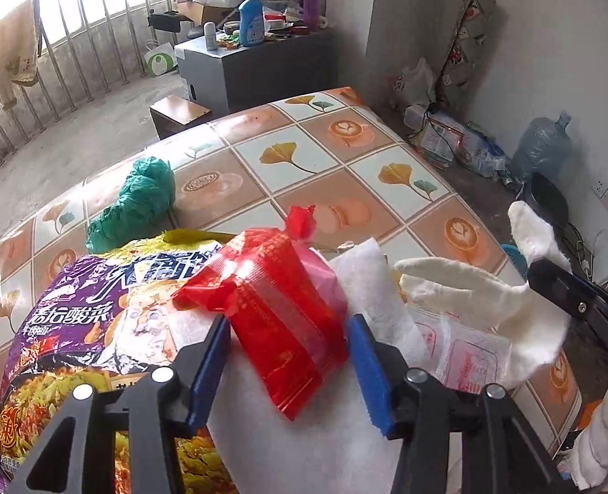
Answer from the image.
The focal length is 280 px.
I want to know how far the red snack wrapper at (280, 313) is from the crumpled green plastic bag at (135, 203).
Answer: 18.6 centimeters
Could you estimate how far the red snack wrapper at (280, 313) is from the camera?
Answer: 10.8 centimeters
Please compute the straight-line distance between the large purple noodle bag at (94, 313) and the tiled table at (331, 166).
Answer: 26.8 centimeters
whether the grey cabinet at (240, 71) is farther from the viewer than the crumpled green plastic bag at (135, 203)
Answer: yes
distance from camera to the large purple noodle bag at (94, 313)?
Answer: 12.6 centimeters
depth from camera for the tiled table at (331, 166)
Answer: 30.6 centimeters
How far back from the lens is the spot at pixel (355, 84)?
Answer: 110.8 centimeters
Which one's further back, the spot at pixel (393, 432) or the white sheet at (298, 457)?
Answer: the white sheet at (298, 457)
